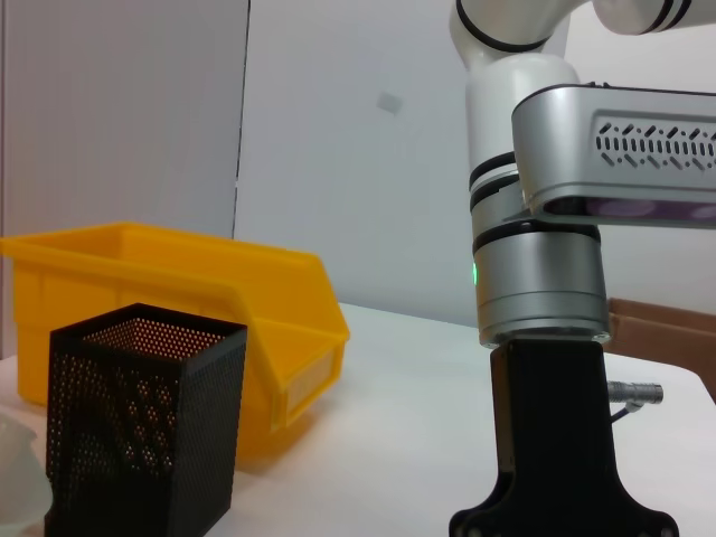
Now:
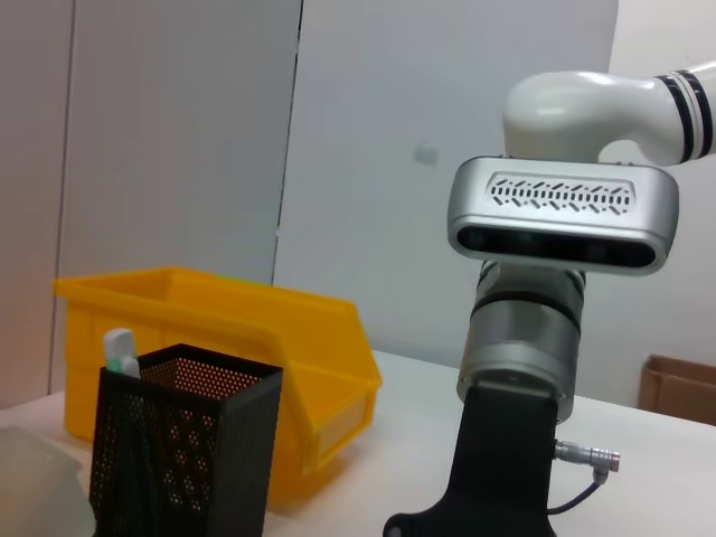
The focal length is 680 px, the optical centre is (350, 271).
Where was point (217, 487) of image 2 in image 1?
[182, 451]
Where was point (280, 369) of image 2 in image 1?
[244, 327]
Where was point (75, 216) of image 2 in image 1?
[17, 170]
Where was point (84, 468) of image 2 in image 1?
[39, 436]
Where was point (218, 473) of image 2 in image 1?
[182, 437]
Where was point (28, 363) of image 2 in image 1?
out of view
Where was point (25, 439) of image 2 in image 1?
out of view
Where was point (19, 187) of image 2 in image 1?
out of view
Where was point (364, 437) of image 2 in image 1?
[332, 391]
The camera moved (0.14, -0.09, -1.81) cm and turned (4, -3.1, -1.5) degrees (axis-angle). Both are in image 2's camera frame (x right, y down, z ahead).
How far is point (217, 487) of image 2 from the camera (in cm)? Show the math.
Same point in image 1: (182, 451)
Lens distortion: small
Corrected for the turn = (182, 451) rotated by (-4, 3.1, 1.5) degrees = (212, 496)
Shift in y = 496 − 487 = 9 px, too small to triangulate
Depth by eye ≈ 33.7 cm
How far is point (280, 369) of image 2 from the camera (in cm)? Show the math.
Same point in image 1: (244, 327)
Lens distortion: small
Corrected for the turn = (244, 327) rotated by (-4, 3.1, 1.5) degrees = (279, 372)
Shift in y = 372 − 369 = 3 px, too small to triangulate
Depth by eye ≈ 38.5 cm
